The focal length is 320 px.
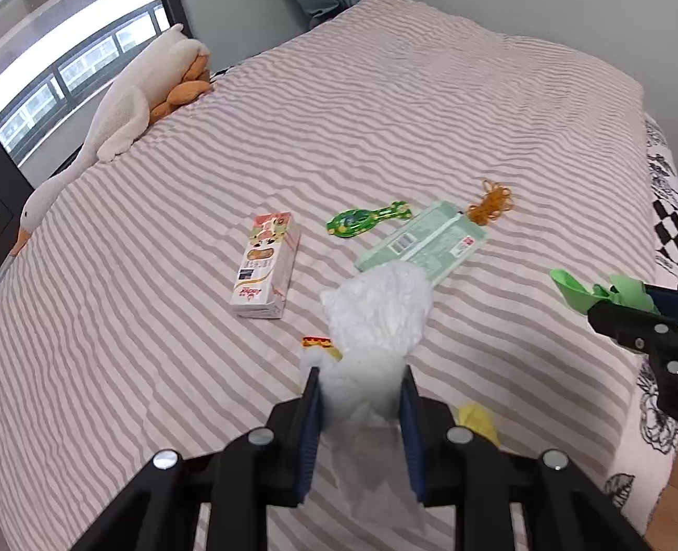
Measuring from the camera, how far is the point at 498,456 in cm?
5.9

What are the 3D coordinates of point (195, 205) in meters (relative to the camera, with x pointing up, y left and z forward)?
(0.114, 0.230, 0.470)

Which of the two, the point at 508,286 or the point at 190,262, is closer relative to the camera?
the point at 508,286

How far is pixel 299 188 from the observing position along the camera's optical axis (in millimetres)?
445

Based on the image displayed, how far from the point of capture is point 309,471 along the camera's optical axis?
0.074 meters

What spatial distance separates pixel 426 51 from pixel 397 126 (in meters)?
0.438

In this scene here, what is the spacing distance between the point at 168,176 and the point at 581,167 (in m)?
0.723

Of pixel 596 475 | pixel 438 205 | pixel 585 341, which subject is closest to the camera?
pixel 596 475

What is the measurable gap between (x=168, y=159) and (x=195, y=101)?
25.7cm

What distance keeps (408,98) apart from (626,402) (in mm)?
623

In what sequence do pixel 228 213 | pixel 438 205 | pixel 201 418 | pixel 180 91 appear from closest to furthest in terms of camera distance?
pixel 201 418 → pixel 438 205 → pixel 228 213 → pixel 180 91

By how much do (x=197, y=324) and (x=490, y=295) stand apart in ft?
1.085

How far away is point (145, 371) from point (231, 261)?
0.177m

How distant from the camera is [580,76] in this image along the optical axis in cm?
53.6

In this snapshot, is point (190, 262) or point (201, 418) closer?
point (201, 418)

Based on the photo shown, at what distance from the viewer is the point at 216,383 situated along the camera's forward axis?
0.308m

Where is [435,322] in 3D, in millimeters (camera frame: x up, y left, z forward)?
(-46, -97, 309)

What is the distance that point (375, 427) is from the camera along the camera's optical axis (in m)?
0.099

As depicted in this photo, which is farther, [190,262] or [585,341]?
[190,262]

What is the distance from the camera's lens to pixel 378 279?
14.3 cm

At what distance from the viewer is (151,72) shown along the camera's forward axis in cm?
61.6

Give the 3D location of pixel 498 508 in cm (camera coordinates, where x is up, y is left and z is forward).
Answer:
(-4.6, -3.1, 4.5)

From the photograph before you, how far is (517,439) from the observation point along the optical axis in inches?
8.28
